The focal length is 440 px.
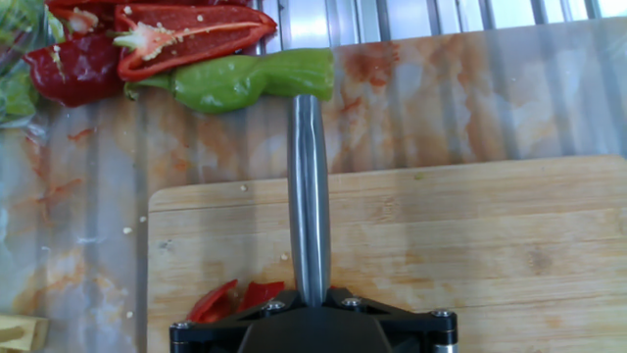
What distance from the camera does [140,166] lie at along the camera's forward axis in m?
0.35

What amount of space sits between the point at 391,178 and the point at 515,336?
13.0cm

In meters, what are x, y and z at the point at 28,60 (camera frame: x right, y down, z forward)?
(-0.209, -0.089, 0.320)

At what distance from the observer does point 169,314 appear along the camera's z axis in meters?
0.31

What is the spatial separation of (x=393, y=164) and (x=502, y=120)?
0.287 ft

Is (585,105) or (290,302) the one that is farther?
(585,105)

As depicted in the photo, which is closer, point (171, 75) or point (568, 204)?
point (568, 204)

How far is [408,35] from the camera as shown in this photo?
353 mm

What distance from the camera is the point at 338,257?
1.006 ft

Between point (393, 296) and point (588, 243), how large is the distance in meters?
0.13

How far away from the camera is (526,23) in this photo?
34.6 centimetres

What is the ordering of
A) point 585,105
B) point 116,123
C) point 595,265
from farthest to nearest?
point 116,123 > point 585,105 > point 595,265

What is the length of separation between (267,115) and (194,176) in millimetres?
75

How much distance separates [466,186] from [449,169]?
0.056ft

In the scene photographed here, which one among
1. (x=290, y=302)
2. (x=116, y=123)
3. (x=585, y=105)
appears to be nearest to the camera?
(x=290, y=302)

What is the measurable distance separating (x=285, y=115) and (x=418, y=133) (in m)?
0.10

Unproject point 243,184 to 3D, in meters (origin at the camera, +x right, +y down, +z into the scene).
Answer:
(-0.054, 0.001, 0.322)

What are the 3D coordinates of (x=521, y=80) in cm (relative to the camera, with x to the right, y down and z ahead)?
(15.5, -7.7, 33.7)

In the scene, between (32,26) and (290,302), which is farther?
(32,26)

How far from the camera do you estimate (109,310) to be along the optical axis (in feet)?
1.08

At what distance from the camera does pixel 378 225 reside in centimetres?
30.9

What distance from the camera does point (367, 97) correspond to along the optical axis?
0.34 m

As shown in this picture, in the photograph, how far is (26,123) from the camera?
1.179ft
